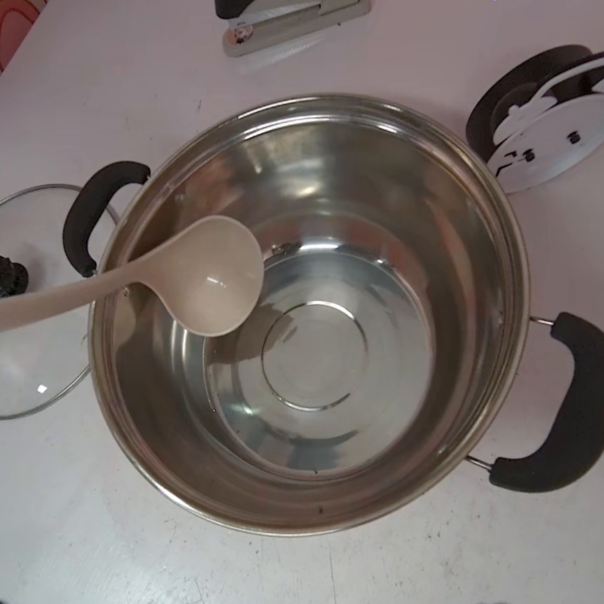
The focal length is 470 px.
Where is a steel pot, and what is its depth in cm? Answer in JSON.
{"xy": [443, 204], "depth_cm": 29.8}
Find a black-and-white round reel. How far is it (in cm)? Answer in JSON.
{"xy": [557, 117], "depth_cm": 30.7}
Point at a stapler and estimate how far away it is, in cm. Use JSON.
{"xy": [294, 3], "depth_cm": 45.7}
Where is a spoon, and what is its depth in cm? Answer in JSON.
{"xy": [214, 283], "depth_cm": 35.7}
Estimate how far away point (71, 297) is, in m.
0.26
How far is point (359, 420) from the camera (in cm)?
36.6
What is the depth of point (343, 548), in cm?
34.0
